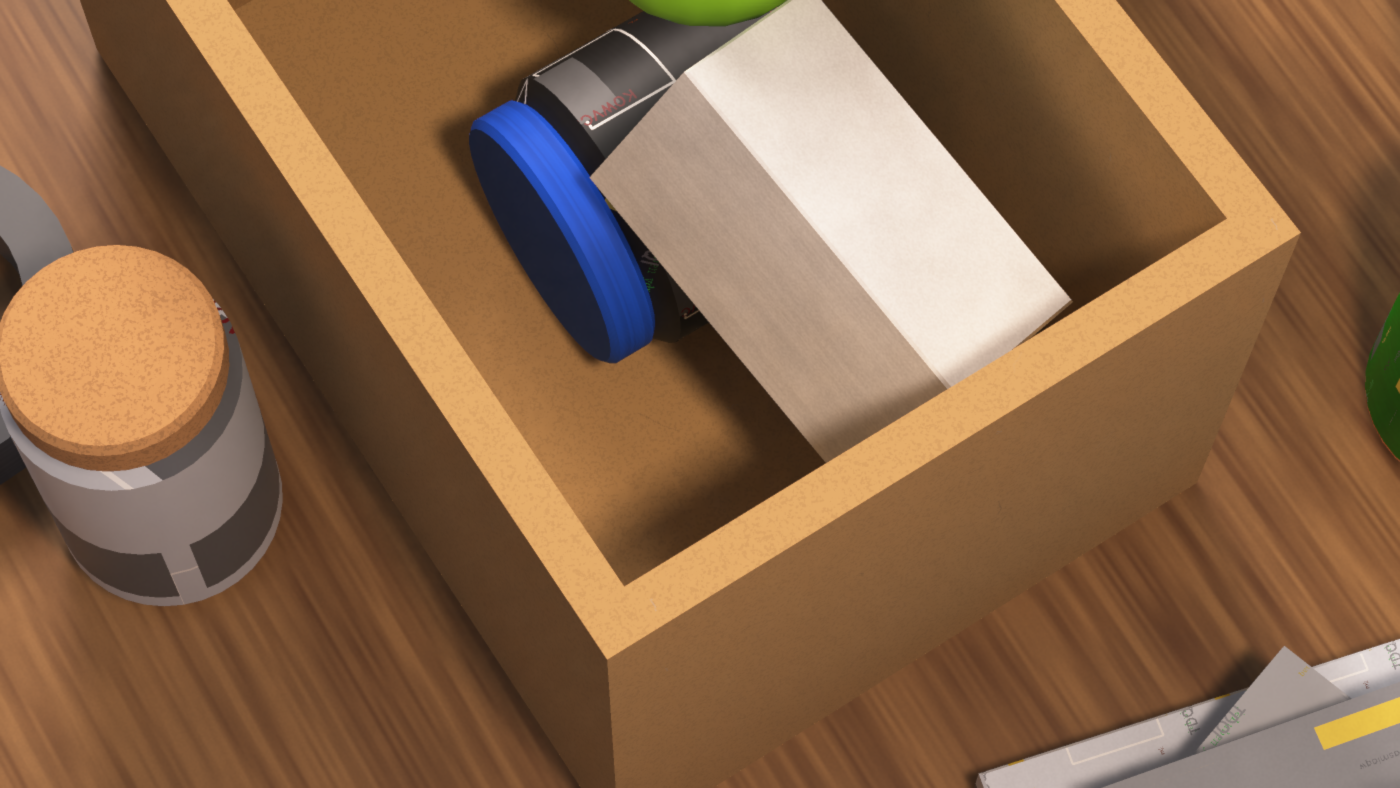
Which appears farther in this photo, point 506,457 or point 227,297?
point 227,297

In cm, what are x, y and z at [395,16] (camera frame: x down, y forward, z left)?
(-11.7, 99.6, 9.4)

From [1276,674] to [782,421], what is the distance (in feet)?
0.542

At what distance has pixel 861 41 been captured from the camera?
0.957 meters

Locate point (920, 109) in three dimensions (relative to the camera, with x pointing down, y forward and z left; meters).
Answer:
(-0.083, 0.942, -0.064)

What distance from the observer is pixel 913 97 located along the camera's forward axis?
94.2cm

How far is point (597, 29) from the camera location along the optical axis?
99.5 cm

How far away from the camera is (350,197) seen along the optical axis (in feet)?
2.581

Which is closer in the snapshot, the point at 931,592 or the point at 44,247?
the point at 931,592

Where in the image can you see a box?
[825, 229]

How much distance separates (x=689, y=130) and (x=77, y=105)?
0.251 m

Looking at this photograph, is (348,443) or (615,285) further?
(348,443)

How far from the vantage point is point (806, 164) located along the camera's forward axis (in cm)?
81.5

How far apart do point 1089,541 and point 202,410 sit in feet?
0.858

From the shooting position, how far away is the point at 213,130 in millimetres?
857

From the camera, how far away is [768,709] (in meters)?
0.868

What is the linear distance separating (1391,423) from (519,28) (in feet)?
0.951

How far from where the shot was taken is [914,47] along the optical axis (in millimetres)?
919
